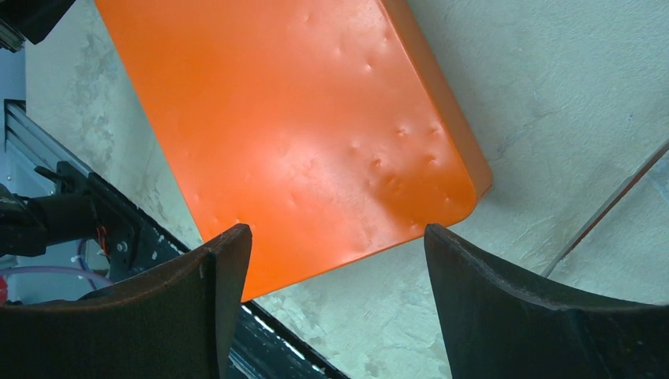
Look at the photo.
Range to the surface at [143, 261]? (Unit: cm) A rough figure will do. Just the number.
43

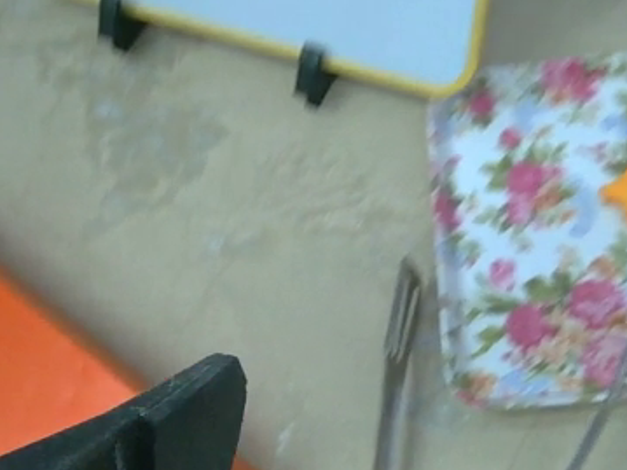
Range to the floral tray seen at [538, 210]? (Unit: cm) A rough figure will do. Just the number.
43

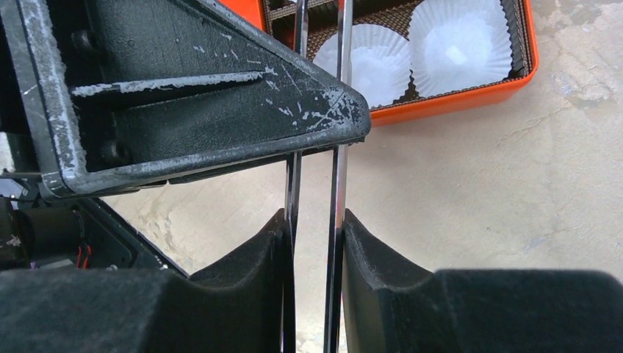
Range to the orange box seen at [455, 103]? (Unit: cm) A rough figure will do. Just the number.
24

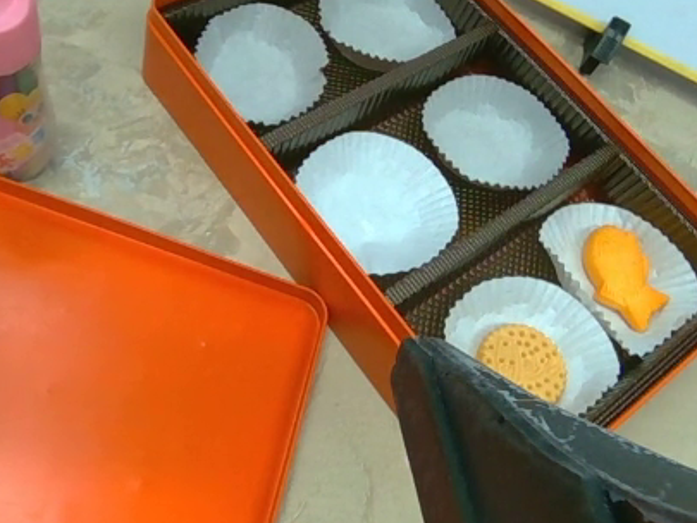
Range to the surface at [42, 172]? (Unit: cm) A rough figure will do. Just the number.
38

